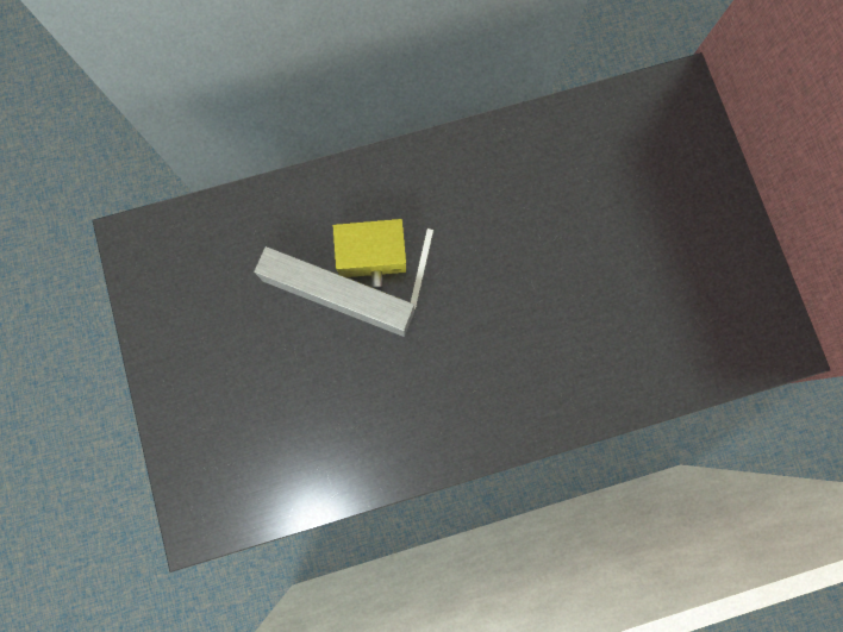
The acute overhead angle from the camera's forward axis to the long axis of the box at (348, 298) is 73°.
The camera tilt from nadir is 10°.
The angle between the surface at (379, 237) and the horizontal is 0°.
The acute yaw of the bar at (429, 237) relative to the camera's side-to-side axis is 77°.
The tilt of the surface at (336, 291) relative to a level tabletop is 0°.
